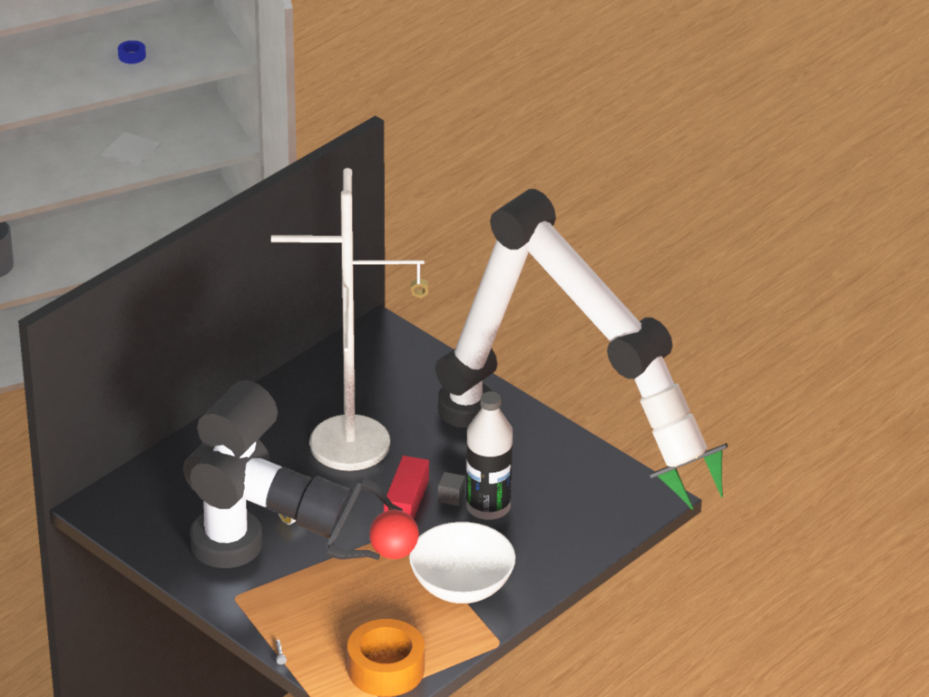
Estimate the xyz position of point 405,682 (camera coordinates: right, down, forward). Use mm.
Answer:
(-85, 478, 4695)

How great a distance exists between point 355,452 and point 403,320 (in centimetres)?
35.7

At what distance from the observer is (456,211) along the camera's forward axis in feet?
22.517

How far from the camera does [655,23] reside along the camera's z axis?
743.6 cm

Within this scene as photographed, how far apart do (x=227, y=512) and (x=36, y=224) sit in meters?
1.726

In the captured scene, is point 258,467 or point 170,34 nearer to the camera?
point 258,467

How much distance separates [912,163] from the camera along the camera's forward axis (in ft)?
23.022

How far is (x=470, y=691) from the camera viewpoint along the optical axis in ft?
18.879

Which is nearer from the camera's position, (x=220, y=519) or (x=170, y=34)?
(x=220, y=519)

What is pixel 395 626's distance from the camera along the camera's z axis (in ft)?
15.574

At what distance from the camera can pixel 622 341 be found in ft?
15.897

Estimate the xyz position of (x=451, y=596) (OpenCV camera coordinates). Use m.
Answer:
(-0.019, 0.364, 4.804)

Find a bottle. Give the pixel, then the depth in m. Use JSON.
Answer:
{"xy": [489, 461], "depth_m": 4.932}

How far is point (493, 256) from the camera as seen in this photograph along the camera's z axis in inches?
194.11

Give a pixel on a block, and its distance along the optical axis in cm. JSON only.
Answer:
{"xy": [409, 484], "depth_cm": 500.3}

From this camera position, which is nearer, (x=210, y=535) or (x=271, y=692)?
(x=210, y=535)

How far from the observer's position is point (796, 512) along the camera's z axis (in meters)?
6.134

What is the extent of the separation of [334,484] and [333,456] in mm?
343

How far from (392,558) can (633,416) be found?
1681mm
